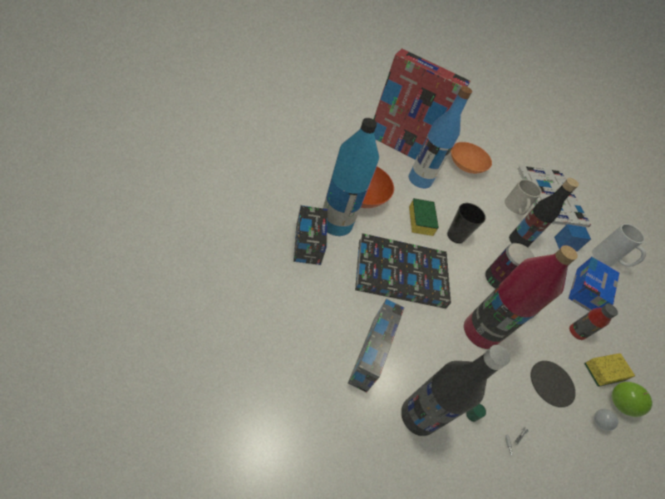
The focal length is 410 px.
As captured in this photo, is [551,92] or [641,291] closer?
[641,291]

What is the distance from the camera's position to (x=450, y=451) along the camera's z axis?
77.9 cm

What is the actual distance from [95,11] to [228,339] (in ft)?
4.27

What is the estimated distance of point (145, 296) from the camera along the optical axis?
0.84 m

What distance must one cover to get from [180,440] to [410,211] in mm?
768

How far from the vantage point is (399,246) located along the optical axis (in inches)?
40.16

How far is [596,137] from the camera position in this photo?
1.61 metres

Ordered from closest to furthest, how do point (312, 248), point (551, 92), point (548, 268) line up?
point (548, 268), point (312, 248), point (551, 92)

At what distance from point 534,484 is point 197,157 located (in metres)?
1.06

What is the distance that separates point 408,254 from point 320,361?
35.0 cm

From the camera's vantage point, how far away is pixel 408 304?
3.139ft

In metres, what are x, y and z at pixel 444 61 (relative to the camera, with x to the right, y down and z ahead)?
(0.466, -0.781, 1.723)

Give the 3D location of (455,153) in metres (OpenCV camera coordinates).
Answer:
(0.394, -0.308, 1.328)

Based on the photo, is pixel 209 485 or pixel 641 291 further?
pixel 641 291

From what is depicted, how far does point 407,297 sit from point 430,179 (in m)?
0.41

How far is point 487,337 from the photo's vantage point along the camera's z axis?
891 millimetres

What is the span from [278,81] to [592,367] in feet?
3.99

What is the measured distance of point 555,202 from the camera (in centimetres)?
101.9

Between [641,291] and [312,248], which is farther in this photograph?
[641,291]

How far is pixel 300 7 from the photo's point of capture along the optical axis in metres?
1.75

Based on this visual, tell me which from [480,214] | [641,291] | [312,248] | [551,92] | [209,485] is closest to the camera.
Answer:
[209,485]

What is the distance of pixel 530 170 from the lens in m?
1.36

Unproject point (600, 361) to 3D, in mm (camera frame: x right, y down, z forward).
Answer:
(607, 253, 935)
